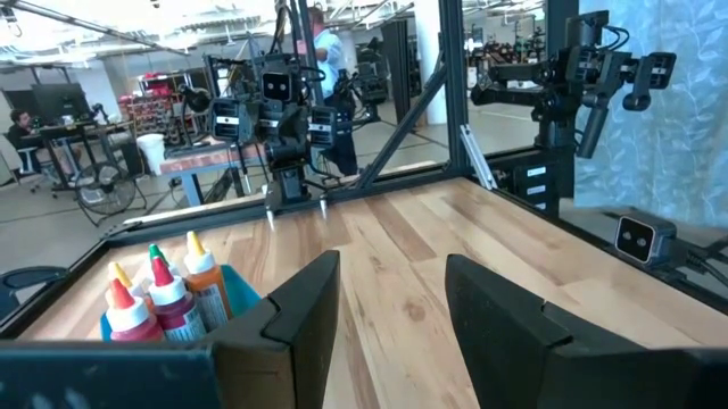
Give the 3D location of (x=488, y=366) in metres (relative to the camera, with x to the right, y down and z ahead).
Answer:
(0.027, 0.035, 0.080)

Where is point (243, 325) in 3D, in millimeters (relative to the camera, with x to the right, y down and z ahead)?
(-21, 20, 64)

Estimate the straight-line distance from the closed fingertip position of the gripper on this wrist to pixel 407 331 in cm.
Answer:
27.2

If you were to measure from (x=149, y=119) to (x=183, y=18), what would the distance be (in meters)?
1.03

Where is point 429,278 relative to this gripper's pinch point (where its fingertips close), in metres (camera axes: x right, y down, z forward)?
(0.066, 0.067, 0.335)

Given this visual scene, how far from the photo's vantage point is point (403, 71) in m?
3.53

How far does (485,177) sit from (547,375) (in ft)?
2.30

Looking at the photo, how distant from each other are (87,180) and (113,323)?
14.832 ft

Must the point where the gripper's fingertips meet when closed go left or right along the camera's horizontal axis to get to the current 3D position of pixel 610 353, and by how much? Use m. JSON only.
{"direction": "right", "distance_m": 0.022}

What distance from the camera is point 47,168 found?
3.99m

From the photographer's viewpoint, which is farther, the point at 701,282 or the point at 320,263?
the point at 701,282

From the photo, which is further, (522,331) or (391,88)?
(391,88)

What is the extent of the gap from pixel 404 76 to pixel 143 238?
319.0 cm

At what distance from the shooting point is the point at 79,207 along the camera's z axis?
3.56m

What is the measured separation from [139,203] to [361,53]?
8.399 feet

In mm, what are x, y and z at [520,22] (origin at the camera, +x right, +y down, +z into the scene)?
(1452, -1751, 3444)

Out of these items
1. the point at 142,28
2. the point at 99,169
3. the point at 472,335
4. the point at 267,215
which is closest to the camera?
the point at 472,335

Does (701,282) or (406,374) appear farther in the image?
(701,282)

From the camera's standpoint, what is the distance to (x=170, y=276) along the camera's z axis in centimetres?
32.4

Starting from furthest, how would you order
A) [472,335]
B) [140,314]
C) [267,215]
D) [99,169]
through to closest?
1. [99,169]
2. [267,215]
3. [140,314]
4. [472,335]

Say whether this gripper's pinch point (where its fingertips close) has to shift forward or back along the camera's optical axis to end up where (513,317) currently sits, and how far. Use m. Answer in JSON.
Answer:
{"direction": "back", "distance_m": 0.040}

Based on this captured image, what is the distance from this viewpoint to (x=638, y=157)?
200.8 cm

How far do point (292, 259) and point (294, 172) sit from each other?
0.24m

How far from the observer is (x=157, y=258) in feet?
1.05

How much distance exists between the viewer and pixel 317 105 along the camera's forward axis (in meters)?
0.65

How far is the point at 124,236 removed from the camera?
2.433 ft

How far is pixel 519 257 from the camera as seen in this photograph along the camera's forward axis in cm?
45.0
